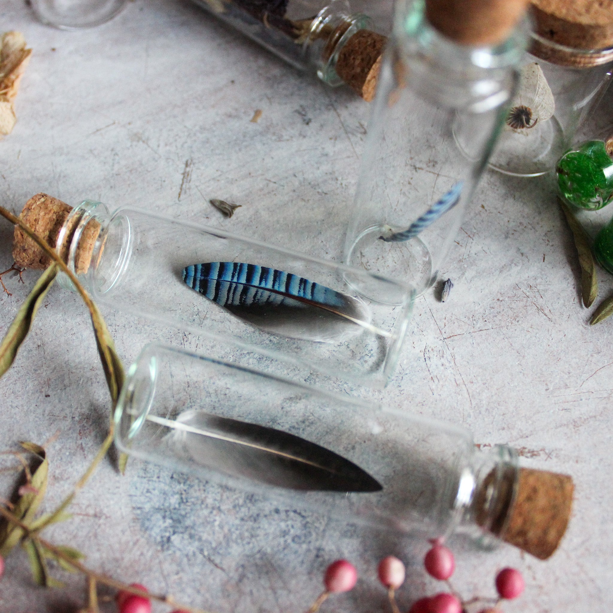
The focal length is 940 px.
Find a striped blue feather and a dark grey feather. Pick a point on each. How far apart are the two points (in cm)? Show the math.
Striped blue feather: pixel (279, 300), depth ≈ 20.1 cm
Dark grey feather: pixel (265, 454), depth ≈ 18.7 cm
Offset across the image ≈ 3.1 cm
Depth offset = 20.1 - 18.7 = 1.4 cm
Total distance = √(offset across the image² + depth offset²) = √(3.1² + 1.4²) = 3.4 cm
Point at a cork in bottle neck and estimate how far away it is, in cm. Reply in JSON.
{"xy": [522, 504], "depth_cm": 17.5}
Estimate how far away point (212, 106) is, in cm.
22.8
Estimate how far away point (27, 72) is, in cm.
23.1
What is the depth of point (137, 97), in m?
0.229
